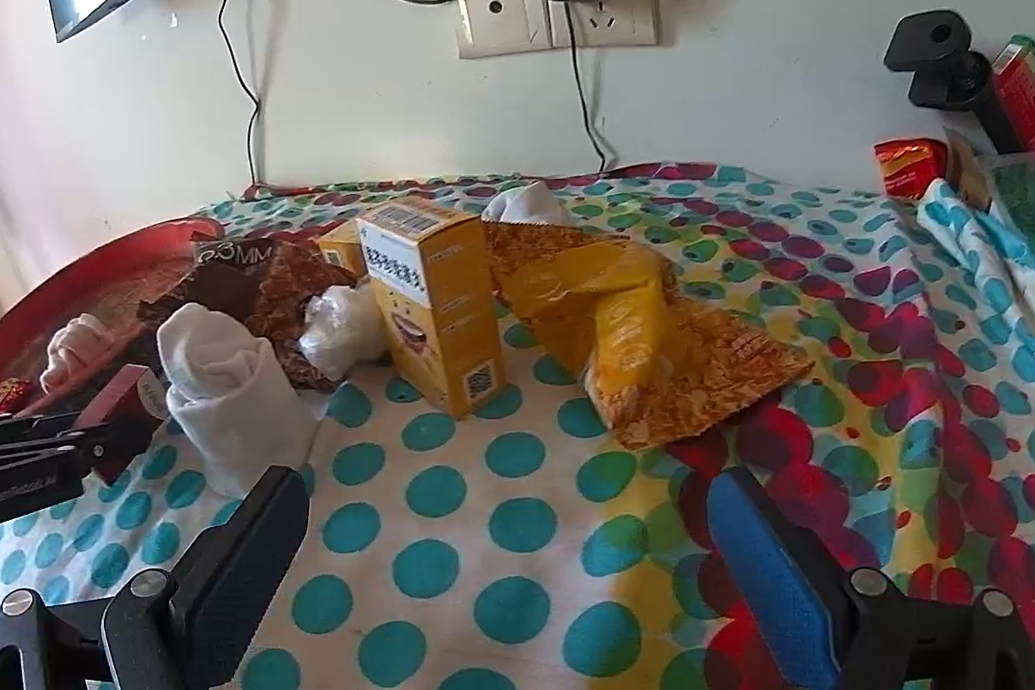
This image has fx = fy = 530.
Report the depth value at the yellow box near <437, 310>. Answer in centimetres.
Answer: 19.9 centimetres
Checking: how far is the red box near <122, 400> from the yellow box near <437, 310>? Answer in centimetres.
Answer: 16.6 centimetres
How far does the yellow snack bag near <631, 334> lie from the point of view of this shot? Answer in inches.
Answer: 7.3 inches
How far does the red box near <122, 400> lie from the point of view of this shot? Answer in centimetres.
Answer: 20.5 centimetres
